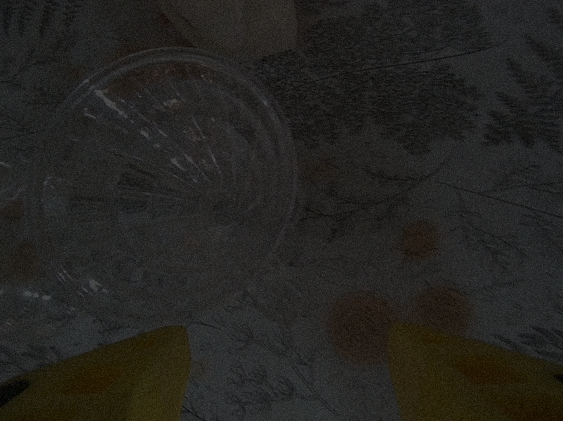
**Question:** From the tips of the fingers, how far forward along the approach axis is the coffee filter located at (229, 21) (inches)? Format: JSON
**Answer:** {"answer_in": 5.6}

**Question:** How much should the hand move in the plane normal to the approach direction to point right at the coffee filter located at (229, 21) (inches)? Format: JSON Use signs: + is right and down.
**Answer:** {"right_in": -1.2, "down_in": -3.4}

